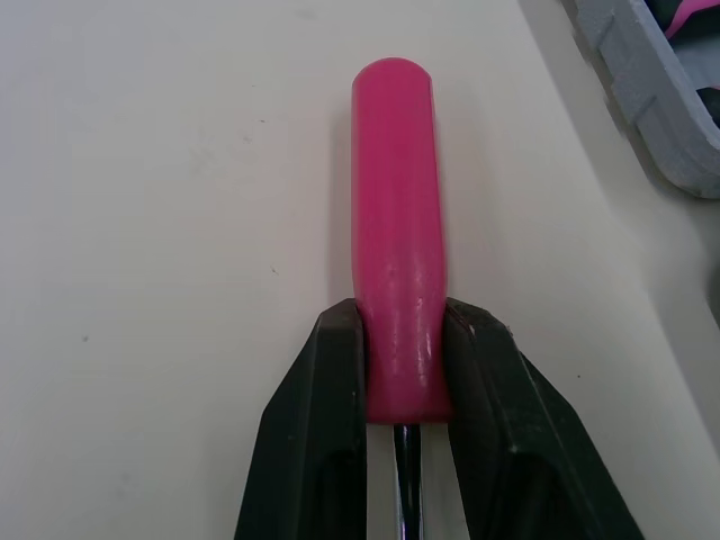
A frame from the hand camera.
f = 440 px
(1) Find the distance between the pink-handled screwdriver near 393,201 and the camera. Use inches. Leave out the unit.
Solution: 3.7
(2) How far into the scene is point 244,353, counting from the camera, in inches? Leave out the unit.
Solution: 4.2
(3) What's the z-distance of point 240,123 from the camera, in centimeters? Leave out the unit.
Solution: 12.6
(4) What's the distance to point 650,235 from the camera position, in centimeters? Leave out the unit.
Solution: 10.9
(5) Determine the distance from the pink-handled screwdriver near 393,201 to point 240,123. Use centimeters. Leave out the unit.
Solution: 5.9
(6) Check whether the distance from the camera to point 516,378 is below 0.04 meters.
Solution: no
